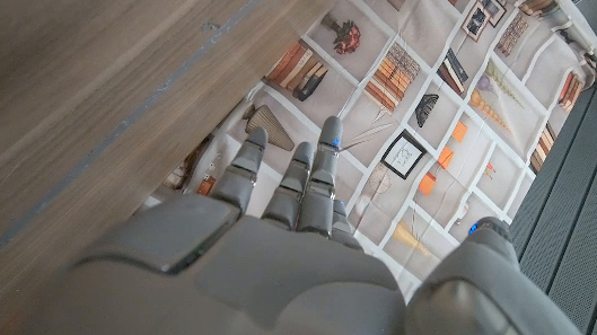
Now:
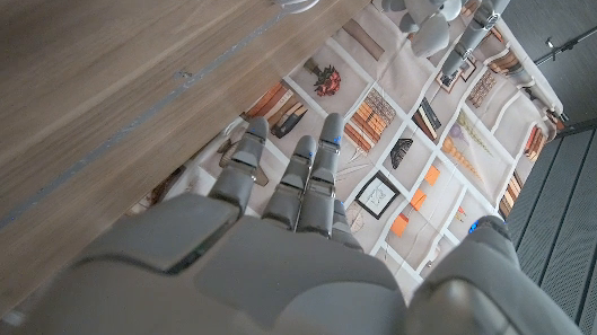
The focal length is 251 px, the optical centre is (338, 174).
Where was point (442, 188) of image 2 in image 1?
[471, 145]
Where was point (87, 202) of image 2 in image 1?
[130, 168]
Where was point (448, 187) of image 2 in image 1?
[477, 143]
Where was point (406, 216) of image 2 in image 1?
[434, 174]
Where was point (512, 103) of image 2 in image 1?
[546, 48]
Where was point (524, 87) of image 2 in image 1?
[559, 29]
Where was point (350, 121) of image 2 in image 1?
[372, 79]
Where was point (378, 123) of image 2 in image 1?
[402, 79]
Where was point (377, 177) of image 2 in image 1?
[403, 136]
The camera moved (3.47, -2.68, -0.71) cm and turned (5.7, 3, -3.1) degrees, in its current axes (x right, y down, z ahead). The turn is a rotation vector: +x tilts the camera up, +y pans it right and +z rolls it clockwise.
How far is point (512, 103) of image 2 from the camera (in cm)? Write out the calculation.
Same point in image 1: (546, 48)
Lens distortion: small, but non-square pixels can throw off triangulation
Depth by eye ≈ 97.6 cm
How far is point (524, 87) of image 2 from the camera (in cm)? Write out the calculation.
Same point in image 1: (559, 29)
Lens distortion: small, but non-square pixels can throw off triangulation
Depth by eye ≈ 100.6 cm
